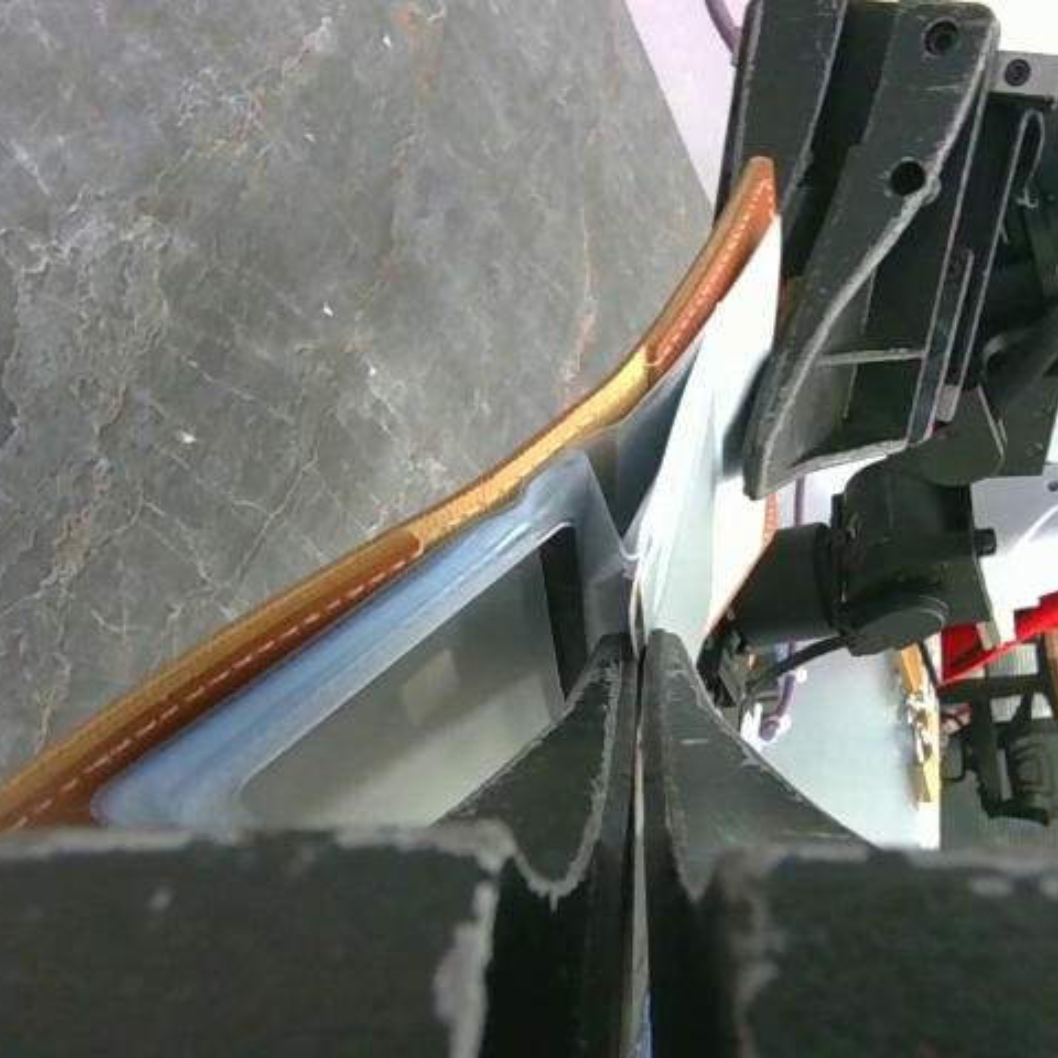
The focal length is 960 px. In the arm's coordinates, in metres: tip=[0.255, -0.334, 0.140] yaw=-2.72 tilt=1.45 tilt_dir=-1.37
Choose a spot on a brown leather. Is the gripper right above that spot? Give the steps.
Brown leather: pixel (743, 221)
Going straight down, the gripper lands at: (118, 745)
Gap right in the image ~ -0.003 m
Gap up in the image ~ 0.075 m
Image right, in the arm's axes = (cos(yaw), sin(yaw)) = (cos(-2.72), sin(-2.72)) = (-0.912, -0.409)
Image up, in the arm's axes = (-sin(yaw), cos(yaw)) = (0.409, -0.912)
Move = gap right * image right + gap up * image up = -0.003 * (-0.912, -0.409) + 0.075 * (0.409, -0.912) = (0.033, -0.067) m
New position = tip + move = (0.255, -0.334) + (0.033, -0.067) = (0.288, -0.401) m
Length of the move = sqrt(0.033**2 + (-0.067)**2) = 0.075 m
Lined up (within 0.02 m)? 0.075 >= 0.02, so no
